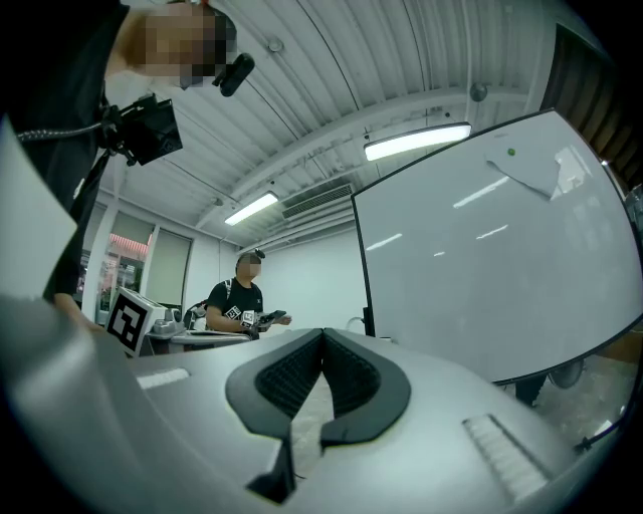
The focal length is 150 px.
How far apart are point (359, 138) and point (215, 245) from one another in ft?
11.749

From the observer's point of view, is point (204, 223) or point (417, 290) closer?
point (417, 290)

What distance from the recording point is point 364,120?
3.583ft

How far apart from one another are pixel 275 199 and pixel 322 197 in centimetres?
66.0

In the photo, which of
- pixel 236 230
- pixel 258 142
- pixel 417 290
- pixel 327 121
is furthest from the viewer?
pixel 236 230

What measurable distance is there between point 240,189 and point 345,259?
198.6 centimetres

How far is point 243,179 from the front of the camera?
181.3 centimetres

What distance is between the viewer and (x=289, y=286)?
3.088 m

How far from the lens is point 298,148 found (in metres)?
1.367

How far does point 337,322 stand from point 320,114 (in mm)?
2898

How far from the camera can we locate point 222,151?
55.72 inches

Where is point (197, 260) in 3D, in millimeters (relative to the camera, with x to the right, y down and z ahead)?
(-2743, 139, 2740)

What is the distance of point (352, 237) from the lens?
8.840ft

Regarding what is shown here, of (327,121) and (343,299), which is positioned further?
(343,299)

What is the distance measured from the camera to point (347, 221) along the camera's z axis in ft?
8.911

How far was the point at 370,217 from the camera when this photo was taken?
671 mm

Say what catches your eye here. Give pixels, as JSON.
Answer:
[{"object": "whiteboard", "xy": [483, 270]}]

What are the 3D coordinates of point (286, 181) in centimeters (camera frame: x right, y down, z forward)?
(-52.6, -104.3, 201.3)
